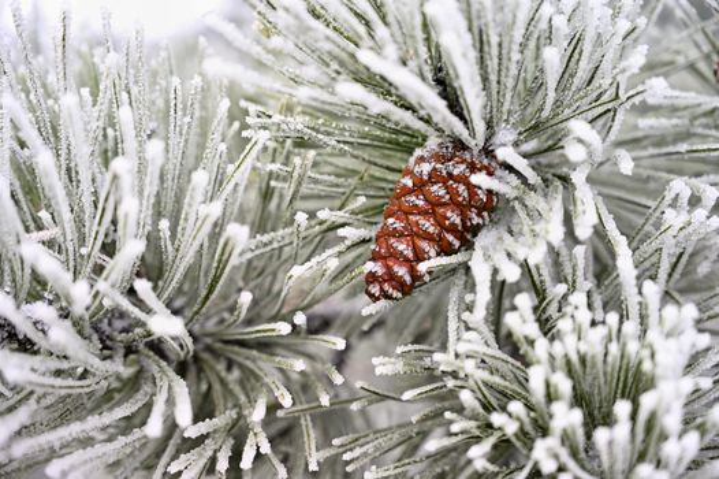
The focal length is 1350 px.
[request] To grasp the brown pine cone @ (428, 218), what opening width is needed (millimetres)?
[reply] 29 mm
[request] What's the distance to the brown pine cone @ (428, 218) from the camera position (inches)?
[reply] 16.8 in
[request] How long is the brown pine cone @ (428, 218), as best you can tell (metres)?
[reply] 0.057 m
